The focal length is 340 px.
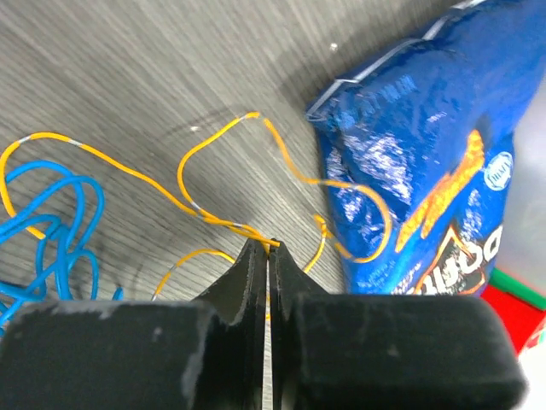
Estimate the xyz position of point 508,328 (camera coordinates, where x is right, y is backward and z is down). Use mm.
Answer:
(293, -414, 152)

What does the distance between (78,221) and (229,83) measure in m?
0.07

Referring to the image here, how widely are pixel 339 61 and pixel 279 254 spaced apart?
0.09 m

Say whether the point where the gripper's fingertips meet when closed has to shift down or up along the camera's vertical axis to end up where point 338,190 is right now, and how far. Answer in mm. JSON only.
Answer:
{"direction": "up", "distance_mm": 26}

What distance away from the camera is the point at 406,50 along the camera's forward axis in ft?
0.47

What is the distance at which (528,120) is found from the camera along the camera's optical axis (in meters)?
0.24

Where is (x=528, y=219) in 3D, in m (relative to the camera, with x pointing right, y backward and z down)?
(0.209, -0.272, 0.011)

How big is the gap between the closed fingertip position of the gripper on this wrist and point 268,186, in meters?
0.03

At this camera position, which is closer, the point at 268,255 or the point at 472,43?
the point at 268,255

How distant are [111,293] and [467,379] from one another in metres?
0.13

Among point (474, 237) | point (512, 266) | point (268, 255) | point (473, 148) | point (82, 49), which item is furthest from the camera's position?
point (512, 266)

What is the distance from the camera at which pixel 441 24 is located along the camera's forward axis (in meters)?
0.15

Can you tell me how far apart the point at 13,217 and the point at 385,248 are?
0.17 meters

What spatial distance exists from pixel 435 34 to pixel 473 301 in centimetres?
14.9

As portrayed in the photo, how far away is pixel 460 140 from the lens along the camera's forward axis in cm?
17.2

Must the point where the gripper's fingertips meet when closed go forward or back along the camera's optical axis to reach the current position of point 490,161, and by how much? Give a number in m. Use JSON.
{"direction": "forward", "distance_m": 0.095}

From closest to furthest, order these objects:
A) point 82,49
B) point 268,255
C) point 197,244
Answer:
point 82,49, point 268,255, point 197,244

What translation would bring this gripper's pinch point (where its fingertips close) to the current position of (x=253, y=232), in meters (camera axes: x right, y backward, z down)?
(-0.006, -0.013, -0.006)

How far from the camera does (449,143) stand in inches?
6.45

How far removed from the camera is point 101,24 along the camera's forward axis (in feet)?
0.31

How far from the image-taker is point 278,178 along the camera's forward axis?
159mm

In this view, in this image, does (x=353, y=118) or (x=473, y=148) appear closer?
(x=353, y=118)

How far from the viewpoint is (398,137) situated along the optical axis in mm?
146

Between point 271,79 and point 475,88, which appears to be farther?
point 475,88

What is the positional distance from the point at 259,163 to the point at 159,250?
5.6cm

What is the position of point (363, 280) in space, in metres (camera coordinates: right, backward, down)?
(0.055, -0.205, 0.045)

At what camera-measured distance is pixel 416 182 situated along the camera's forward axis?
0.16 m
